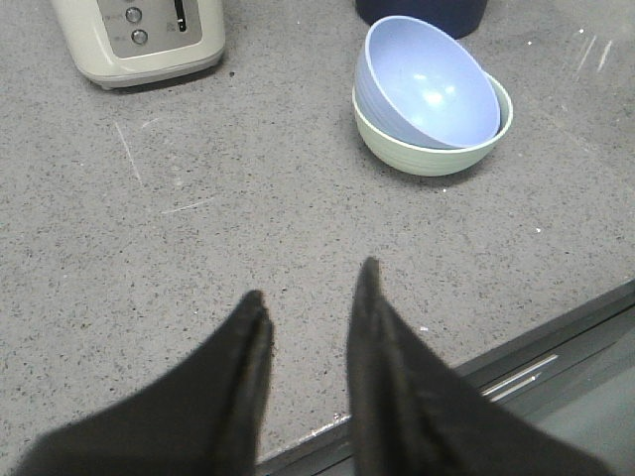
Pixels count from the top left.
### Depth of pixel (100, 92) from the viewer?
48.8 centimeters

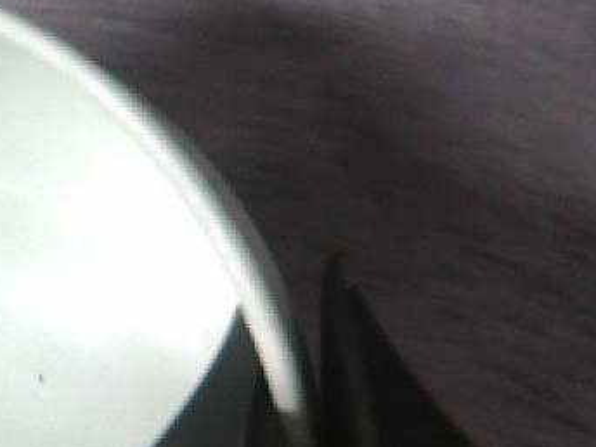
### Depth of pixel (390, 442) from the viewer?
8.1 centimeters

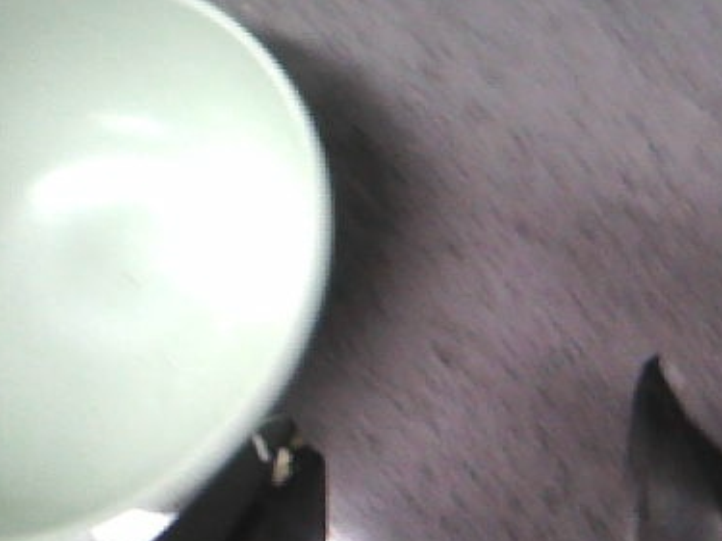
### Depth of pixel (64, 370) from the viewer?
26.0 centimeters

